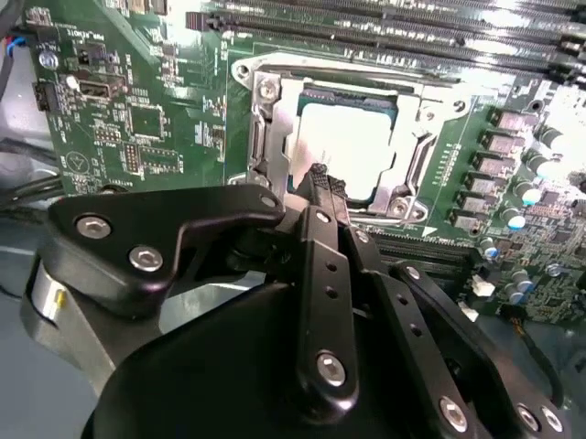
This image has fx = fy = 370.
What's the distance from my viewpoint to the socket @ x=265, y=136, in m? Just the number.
0.165
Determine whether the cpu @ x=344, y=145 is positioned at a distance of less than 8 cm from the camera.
No
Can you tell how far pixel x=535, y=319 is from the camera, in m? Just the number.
0.218
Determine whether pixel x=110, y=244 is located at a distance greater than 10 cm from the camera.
No
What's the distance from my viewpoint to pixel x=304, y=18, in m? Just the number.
0.140
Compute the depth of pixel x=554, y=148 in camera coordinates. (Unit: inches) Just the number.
6.3
